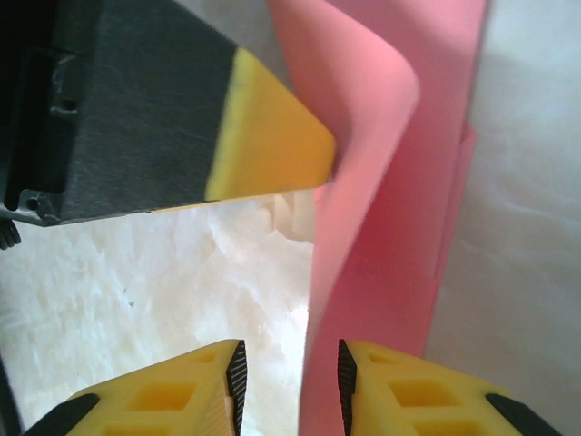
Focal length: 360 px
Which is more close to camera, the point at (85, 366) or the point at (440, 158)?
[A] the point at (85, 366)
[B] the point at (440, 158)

[B] the point at (440, 158)

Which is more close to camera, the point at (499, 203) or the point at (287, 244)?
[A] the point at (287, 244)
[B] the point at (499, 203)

[B] the point at (499, 203)

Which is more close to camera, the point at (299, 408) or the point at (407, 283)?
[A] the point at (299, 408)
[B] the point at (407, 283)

[B] the point at (407, 283)

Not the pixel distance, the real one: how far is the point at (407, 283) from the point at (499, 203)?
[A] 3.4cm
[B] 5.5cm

[A] 3.4cm

